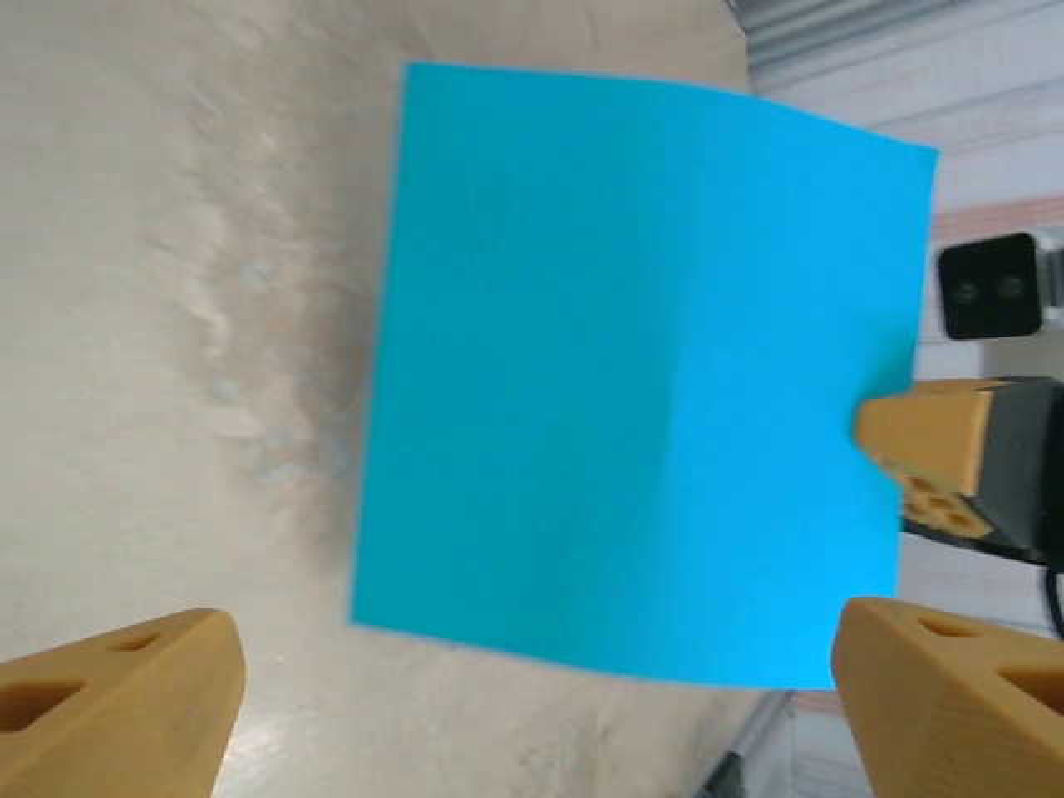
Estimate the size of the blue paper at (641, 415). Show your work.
True span: about 19.1 cm
Opposite edges: (615, 673), (675, 86)
Span in the image = sqrt((675 - 615)^2 + (673 - 86)^2) = 590 px
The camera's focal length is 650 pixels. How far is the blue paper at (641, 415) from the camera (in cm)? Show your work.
Distance = focal length * true span / span in the image = 650 * 19.1 / 590 = 21.0 cm
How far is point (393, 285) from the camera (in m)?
0.22
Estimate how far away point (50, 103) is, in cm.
17.4
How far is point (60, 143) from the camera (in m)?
0.18
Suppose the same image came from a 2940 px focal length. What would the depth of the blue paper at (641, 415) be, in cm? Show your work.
Distance = focal length * true span / span in the image = 2940 * 19.1 / 590 = 95.2 cm
